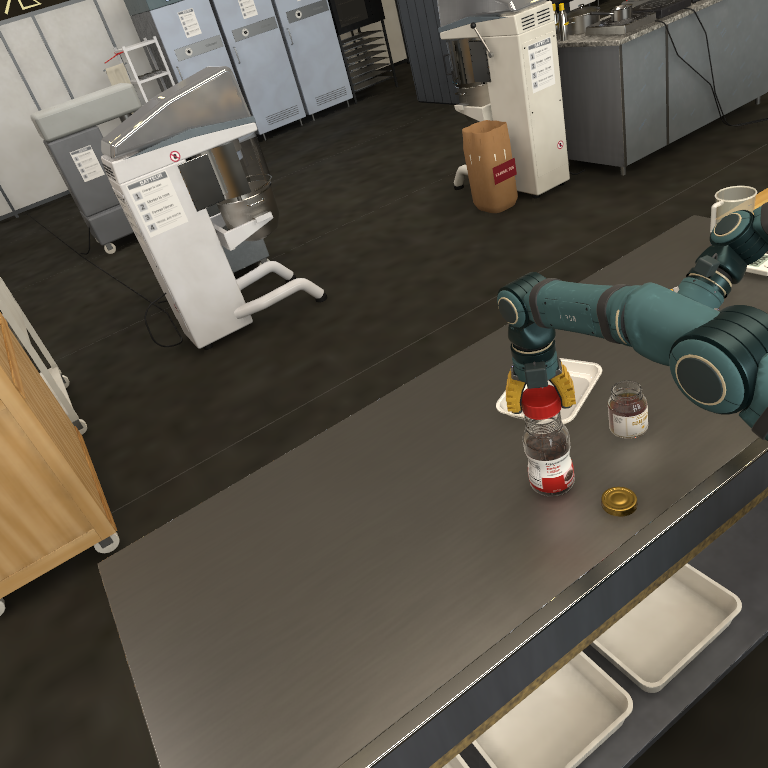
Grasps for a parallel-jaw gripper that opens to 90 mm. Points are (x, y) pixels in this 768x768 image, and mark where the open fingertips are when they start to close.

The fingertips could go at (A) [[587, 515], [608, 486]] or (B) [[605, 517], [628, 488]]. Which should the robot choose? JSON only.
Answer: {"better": "B", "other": "slips"}

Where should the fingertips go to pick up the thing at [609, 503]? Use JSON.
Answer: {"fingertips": [[595, 503], [643, 503]]}

